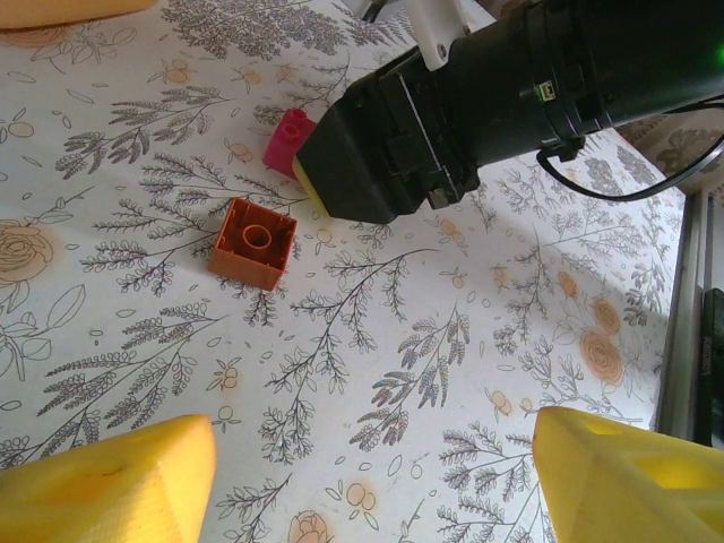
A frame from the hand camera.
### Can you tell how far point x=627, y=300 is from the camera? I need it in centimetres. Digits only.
35.2

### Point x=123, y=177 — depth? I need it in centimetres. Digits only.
20.9

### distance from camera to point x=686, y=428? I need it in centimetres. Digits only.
29.5

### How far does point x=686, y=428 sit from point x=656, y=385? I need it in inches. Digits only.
1.2

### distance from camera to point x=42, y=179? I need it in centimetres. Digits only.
19.1

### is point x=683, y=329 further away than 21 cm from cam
yes

